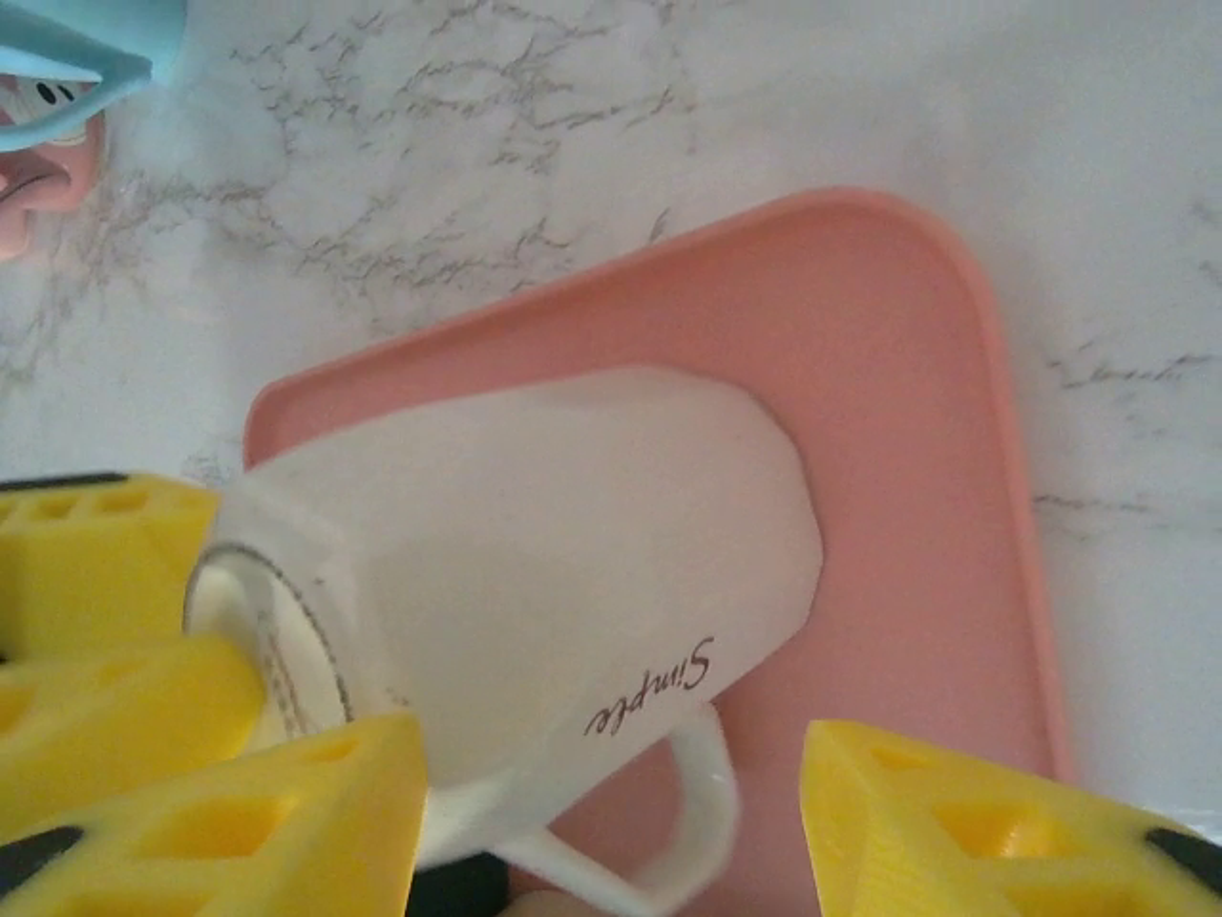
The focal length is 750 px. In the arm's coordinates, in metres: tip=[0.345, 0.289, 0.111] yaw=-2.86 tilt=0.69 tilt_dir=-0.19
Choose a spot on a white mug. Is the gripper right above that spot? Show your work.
White mug: at (545, 568)
Where the gripper would land: (864, 582)
Gap right in the image ≈ -0.019 m
Gap up in the image ≈ 0.019 m
Image right, in the arm's axes = (cos(yaw), sin(yaw)) = (cos(-2.86), sin(-2.86)) = (-0.961, -0.278)
Image up, in the arm's axes = (-sin(yaw), cos(yaw)) = (0.278, -0.961)
Move = gap right × image right + gap up × image up = -0.019 × (-0.961, -0.278) + 0.019 × (0.278, -0.961) = (0.024, -0.013) m
New position = tip + move = (0.345, 0.289) + (0.024, -0.013) = (0.369, 0.276) m
Distance to move = √(0.024² + (-0.013)²) = 0.027 m
Lined up (within 0.02 m)? 0.027 ≥ 0.02, so no
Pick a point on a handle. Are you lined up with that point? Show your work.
Handle: at (690, 864)
Where the gripper would land: (864, 582)
Gap right in the image ≈ -0.041 m
Gap up in the image ≈ -0.083 m
Image right, in the arm's axes = (cos(yaw), sin(yaw)) = (cos(-2.86), sin(-2.86)) = (-0.961, -0.278)
Image up, in the arm's axes = (-sin(yaw), cos(yaw)) = (0.278, -0.961)
Move = gap right × image right + gap up × image up = -0.041 × (-0.961, -0.278) + (-0.083) × (0.278, -0.961) = (0.016, 0.091) m
New position = tip + move = (0.345, 0.289) + (0.016, 0.091) = (0.361, 0.380) m
Distance to move = √(0.016² + 0.091²) = 0.092 m
Lined up (within 0.02 m)? 0.092 ≥ 0.02, so no
